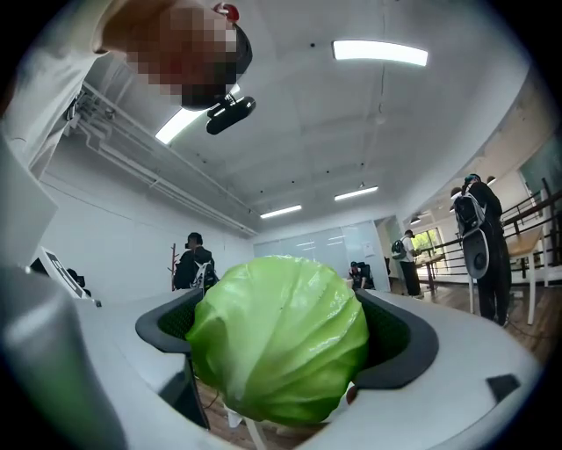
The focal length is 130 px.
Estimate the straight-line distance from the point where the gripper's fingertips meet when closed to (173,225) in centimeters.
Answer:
315.1

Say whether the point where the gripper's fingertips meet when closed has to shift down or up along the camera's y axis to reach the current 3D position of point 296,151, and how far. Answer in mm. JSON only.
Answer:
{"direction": "up", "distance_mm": 1792}

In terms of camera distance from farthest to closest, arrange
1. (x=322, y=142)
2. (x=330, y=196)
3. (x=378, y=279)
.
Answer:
(x=330, y=196) → (x=378, y=279) → (x=322, y=142)

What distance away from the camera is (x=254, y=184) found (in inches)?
147.24

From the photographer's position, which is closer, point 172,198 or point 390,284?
point 172,198

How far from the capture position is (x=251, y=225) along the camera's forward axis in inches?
192.57

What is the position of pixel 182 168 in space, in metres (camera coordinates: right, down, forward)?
(-1.980, -1.166, 2.164)

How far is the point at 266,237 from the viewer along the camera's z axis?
4.861m

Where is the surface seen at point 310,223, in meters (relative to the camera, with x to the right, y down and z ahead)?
(1.010, -0.101, 4.537)

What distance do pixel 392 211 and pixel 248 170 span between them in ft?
15.689

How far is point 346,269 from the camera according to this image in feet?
12.346

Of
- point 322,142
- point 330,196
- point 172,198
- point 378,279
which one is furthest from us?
point 330,196

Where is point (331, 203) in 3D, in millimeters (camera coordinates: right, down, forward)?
(1776, -820, 4493)

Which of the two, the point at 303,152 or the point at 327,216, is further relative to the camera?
the point at 327,216

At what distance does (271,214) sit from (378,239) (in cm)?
347.3

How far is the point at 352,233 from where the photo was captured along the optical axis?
4.035 m

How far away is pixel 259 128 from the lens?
2.195m

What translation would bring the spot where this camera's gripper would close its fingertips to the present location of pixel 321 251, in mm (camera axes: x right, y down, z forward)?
(1317, 763, 4041)

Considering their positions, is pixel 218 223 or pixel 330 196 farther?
pixel 330 196

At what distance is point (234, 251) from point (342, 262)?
340.5cm

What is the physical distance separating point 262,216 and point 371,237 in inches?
138.24

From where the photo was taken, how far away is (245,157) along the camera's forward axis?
280.7cm

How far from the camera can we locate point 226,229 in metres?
3.914

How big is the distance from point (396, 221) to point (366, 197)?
133.5 centimetres

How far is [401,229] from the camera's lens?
3492 mm

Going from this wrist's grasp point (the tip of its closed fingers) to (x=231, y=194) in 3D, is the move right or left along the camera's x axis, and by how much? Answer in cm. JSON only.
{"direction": "left", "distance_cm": 108.7}

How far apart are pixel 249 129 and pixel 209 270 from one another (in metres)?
2.503
